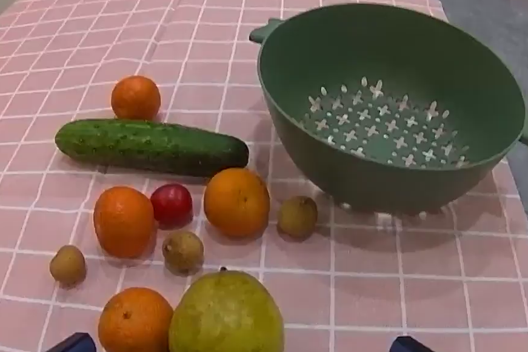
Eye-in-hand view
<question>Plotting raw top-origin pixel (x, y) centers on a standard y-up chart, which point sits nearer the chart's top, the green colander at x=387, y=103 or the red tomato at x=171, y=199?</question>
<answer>The red tomato</answer>
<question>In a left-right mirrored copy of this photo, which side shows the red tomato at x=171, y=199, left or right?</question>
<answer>Right</answer>
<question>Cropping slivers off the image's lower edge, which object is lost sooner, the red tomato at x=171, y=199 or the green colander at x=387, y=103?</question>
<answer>The red tomato</answer>
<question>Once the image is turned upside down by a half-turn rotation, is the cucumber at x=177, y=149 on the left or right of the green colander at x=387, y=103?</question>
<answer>Right</answer>
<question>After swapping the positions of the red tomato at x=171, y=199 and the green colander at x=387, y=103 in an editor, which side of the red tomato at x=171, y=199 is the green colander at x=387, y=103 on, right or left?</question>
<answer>Left</answer>
